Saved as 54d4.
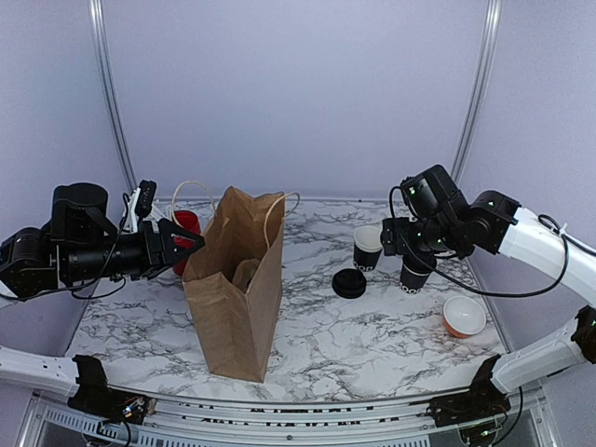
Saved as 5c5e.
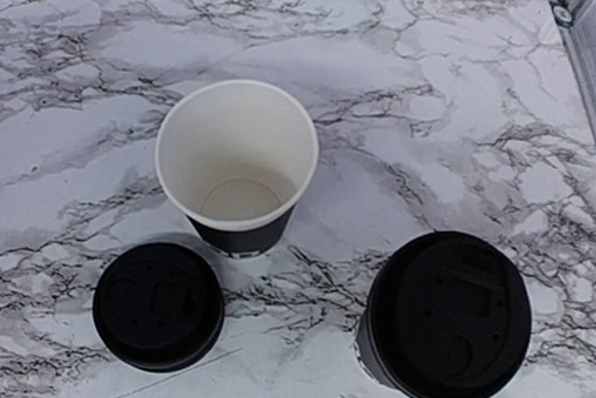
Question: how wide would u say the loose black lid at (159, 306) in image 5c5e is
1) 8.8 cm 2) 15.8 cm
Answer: 1)

